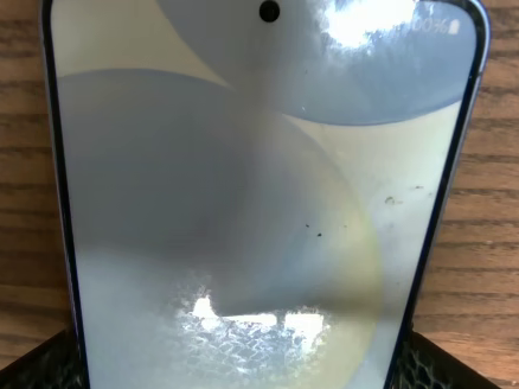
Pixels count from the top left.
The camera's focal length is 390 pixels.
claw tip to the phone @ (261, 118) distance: 0.058 m
